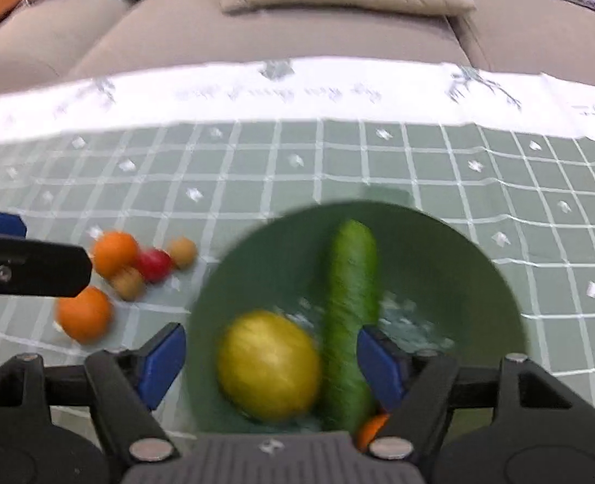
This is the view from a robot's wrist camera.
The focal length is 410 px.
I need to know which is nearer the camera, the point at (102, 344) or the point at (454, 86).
The point at (102, 344)
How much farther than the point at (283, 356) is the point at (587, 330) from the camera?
Approximately 5.2 cm
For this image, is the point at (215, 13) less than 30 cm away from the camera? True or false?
False
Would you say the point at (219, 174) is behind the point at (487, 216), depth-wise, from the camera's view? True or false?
True
